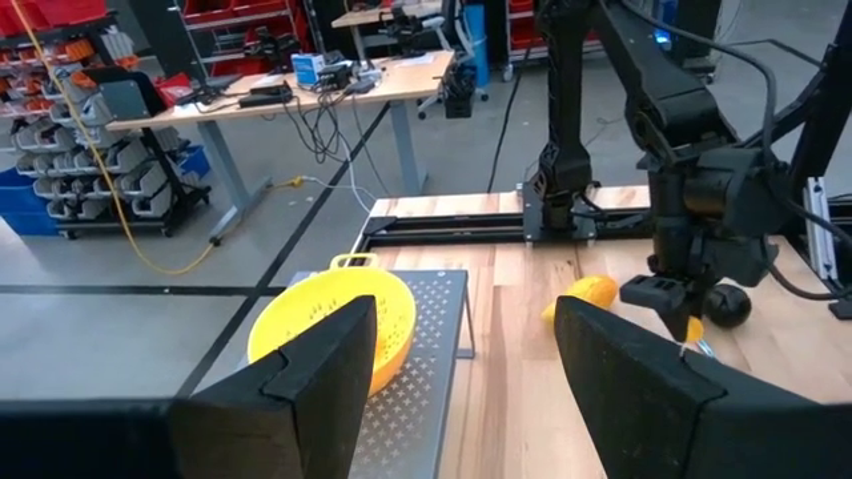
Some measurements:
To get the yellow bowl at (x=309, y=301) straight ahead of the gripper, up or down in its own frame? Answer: down
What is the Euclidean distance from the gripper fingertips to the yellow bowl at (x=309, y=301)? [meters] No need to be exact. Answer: 0.36 meters
